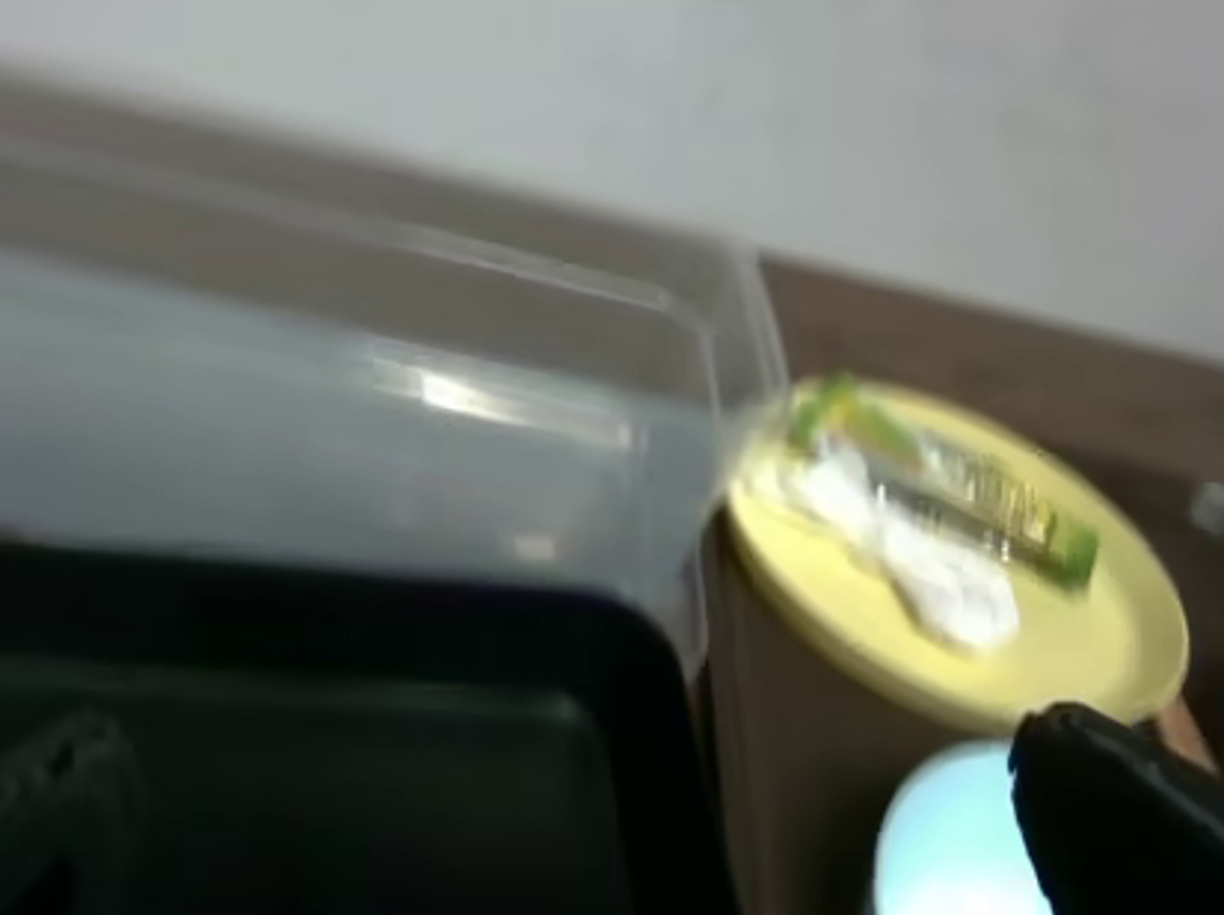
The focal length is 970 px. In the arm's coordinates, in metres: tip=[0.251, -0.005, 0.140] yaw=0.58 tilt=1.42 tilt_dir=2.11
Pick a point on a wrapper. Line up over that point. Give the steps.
Wrapper: at (949, 490)
Spot straight below the gripper: below the image
Offset right in the image ≈ 0.204 m
Offset up in the image ≈ 0.260 m
Image right, in the arm's axes = (cos(yaw), sin(yaw)) = (cos(0.58), sin(0.58)) = (0.836, 0.548)
Image up, in the arm's axes = (-sin(yaw), cos(yaw)) = (-0.548, 0.836)
Move = offset right × image right + offset up × image up = 0.204 × (0.836, 0.548) + 0.260 × (-0.548, 0.836) = (0.028, 0.329) m
Goal = tip + move = (0.251, -0.005) + (0.028, 0.329) = (0.279, 0.324) m
Length of the move = √(0.028² + 0.329²) = 0.330 m
Lined up to begin with (within 0.02 m)? 0.330 ≥ 0.02, so no
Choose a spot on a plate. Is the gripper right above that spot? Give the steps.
Plate: at (1044, 649)
Spot straight below the gripper: below the image
Offset right in the image ≈ 0.221 m
Offset up in the image ≈ 0.182 m
Image right, in the arm's axes = (cos(yaw), sin(yaw)) = (cos(0.58), sin(0.58)) = (0.836, 0.548)
Image up, in the arm's axes = (-sin(yaw), cos(yaw)) = (-0.548, 0.836)
Move = offset right × image right + offset up × image up = 0.221 × (0.836, 0.548) + 0.182 × (-0.548, 0.836) = (0.085, 0.273) m
Goal = tip + move = (0.251, -0.005) + (0.085, 0.273) = (0.336, 0.268) m
Length of the move = √(0.085² + 0.273²) = 0.286 m
Lined up (within 0.02 m)? 0.286 ≥ 0.02, so no
